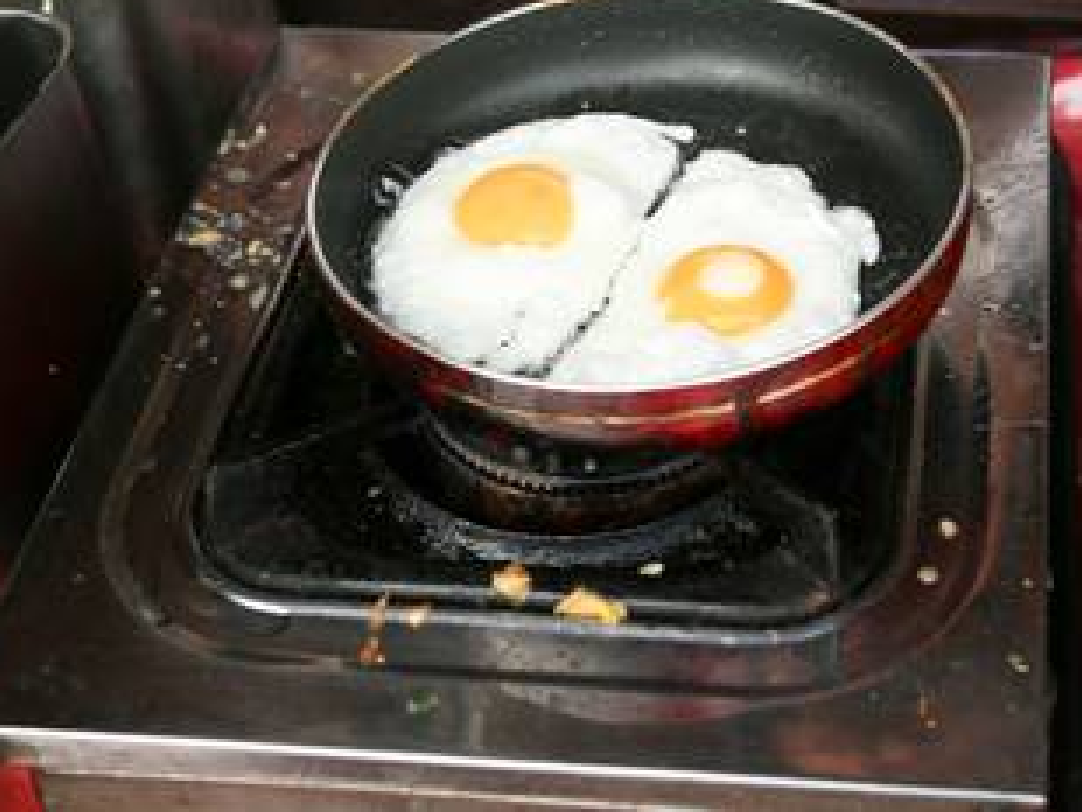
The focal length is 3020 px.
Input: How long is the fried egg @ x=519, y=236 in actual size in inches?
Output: I'd say 5.1 inches.
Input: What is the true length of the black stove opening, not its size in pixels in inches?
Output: Somewhere around 9.8 inches.
